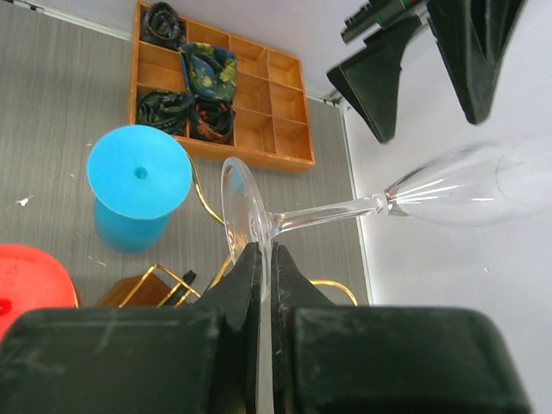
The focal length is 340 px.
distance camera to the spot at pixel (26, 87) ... 49.4cm
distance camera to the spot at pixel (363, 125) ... 79.4cm
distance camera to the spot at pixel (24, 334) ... 3.3cm
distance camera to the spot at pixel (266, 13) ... 64.4cm
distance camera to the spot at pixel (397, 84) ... 28.3cm
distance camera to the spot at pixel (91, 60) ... 55.6cm
